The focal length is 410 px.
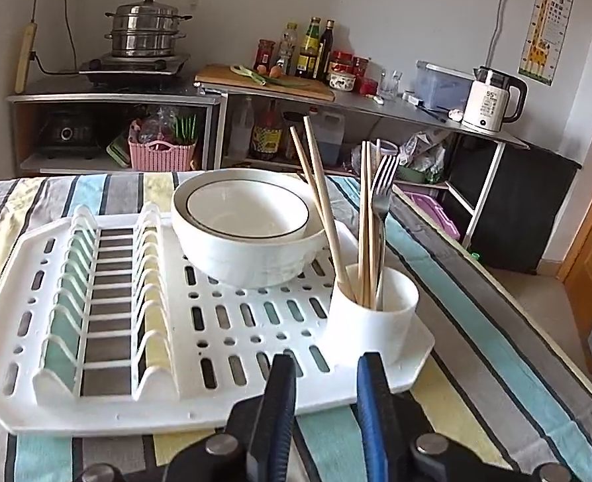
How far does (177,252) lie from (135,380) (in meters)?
0.181

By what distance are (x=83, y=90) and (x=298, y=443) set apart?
1249 mm

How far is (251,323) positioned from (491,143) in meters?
1.517

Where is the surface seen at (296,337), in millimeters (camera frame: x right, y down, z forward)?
(0, 82, 342)

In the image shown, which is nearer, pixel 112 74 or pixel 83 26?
pixel 112 74

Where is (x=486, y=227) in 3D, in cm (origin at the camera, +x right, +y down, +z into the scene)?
(92.4, -7.5, 183.5)

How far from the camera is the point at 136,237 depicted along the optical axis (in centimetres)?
43.1

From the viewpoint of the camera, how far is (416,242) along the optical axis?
54.4 centimetres

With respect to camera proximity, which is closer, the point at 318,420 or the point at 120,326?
the point at 318,420

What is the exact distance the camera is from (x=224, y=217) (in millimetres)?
406

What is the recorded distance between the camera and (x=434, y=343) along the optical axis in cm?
37.1

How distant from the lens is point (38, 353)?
0.268 m

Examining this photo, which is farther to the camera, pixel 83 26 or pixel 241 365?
pixel 83 26

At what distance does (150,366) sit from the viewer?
256mm

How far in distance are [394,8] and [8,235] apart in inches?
63.71

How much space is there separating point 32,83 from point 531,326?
1.555 metres

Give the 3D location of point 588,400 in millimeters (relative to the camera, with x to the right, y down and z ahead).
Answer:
(300, 162, 317)

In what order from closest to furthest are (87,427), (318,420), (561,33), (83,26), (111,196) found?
(87,427)
(318,420)
(111,196)
(83,26)
(561,33)

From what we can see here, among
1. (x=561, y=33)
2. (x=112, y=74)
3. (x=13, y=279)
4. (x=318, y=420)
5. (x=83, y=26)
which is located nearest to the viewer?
(x=318, y=420)

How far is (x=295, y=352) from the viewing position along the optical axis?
1.077 feet

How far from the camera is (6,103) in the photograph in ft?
3.373

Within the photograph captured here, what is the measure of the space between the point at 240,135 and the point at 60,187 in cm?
109.9

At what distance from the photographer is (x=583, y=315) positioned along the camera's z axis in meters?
1.607
